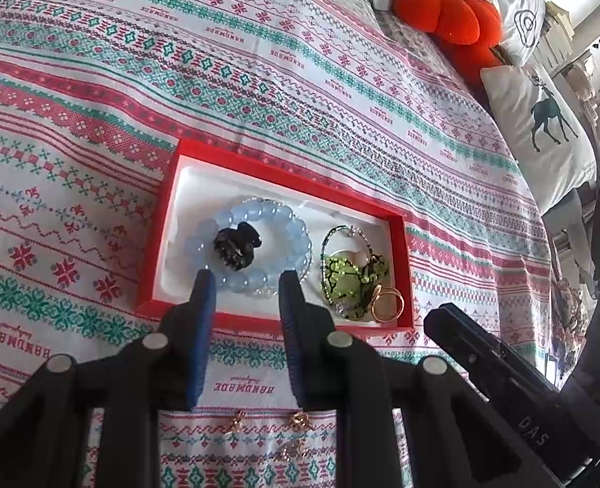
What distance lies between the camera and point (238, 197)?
0.19m

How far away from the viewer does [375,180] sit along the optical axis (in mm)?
313

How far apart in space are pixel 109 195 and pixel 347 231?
163mm

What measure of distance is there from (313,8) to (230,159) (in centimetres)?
28.2

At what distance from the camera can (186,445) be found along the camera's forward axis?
15.6cm

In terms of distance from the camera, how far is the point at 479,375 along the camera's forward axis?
0.455 feet

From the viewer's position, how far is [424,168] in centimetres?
40.0

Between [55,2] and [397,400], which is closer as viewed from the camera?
[397,400]

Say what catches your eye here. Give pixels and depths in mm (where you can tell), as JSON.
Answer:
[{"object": "pale blue bead bracelet", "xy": [292, 227]}, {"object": "green bead bracelet", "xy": [346, 271]}, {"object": "orange plush", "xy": [450, 17], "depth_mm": 548}, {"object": "red jewelry box", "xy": [178, 165]}]

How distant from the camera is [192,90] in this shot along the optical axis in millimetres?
215

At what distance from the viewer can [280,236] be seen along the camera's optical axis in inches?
7.70

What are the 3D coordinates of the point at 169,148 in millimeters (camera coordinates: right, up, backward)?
(-91, 66, -204)

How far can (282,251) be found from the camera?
193mm

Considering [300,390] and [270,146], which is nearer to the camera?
[300,390]

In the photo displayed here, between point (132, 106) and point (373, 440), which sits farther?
point (132, 106)

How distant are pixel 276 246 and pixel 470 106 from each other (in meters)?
0.45

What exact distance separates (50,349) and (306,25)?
388 millimetres

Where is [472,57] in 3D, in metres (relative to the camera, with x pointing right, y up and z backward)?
(0.467, 0.444, -0.628)
